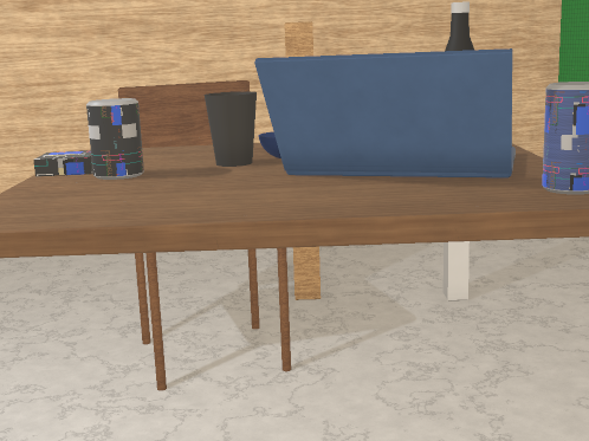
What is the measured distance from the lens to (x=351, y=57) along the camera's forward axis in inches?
36.70

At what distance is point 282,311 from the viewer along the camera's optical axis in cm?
233.1

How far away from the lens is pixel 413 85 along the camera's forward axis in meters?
0.94

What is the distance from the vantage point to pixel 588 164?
35.06 inches

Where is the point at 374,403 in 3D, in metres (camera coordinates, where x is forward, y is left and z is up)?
(2.148, -0.217, -0.499)

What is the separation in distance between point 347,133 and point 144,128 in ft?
5.16

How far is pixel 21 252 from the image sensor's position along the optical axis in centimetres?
83.3

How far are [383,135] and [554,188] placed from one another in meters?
0.22

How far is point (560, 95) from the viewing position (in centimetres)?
88.4

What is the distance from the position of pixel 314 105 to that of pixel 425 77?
0.15 metres

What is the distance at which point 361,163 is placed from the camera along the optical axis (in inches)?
41.60

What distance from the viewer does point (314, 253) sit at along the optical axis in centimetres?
297.4

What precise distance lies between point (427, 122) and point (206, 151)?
0.50 meters

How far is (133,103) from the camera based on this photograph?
1114mm

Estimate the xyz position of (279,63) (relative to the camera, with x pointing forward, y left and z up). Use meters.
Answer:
(0.959, 0.018, 0.191)

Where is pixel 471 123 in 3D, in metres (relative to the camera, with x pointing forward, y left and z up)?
(0.966, -0.214, 0.118)
